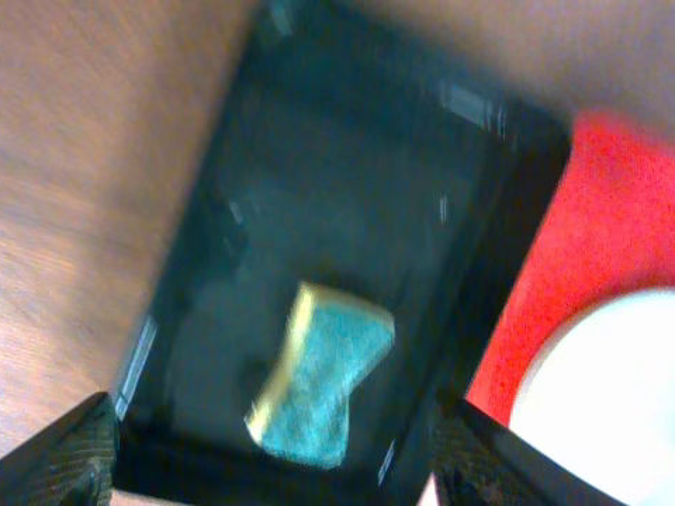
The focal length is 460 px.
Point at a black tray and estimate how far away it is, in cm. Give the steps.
Location: (381, 173)
Endpoints: (181, 228), (485, 344)
Size in the image = sqrt((485 - 181)^2 + (344 - 228)^2) = 325 px
True size ≈ 18.6 cm
Distance = focal length * true size / size in the image = 460 * 18.6 / 325 = 26.3 cm
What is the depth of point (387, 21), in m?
0.22
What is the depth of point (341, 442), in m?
0.26
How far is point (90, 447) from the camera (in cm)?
8.2
